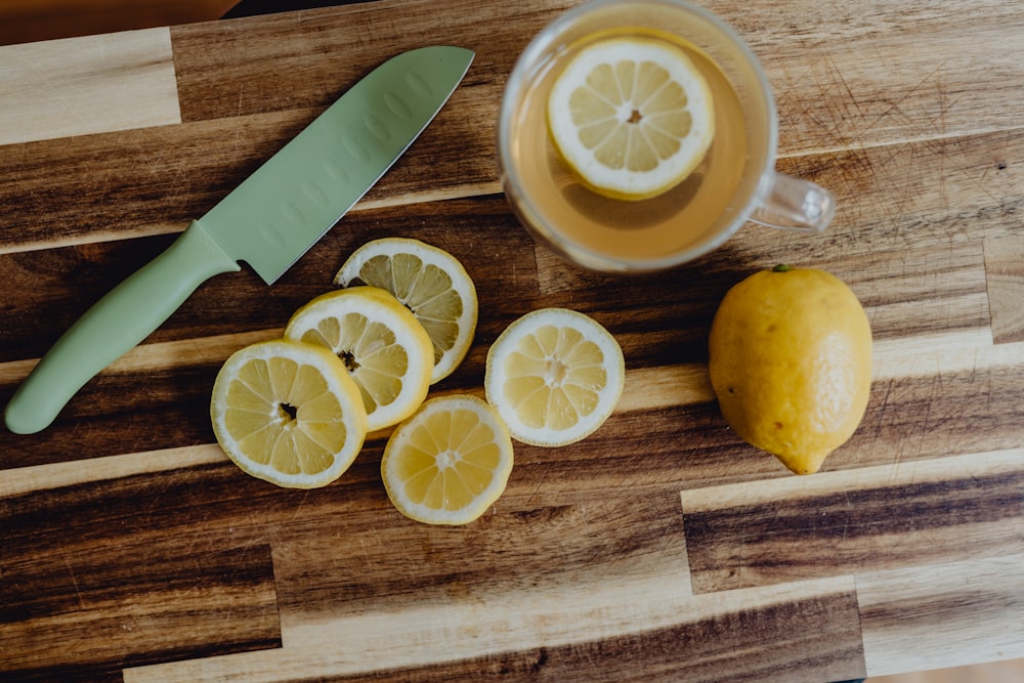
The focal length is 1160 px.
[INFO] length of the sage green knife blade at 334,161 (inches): 4.7
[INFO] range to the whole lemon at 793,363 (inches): 16.1
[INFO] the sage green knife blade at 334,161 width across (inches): 1.3
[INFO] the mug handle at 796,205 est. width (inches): 0.7
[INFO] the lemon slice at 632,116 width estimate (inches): 2.2
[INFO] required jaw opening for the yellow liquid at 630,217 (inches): 3.2
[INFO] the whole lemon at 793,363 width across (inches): 2.3
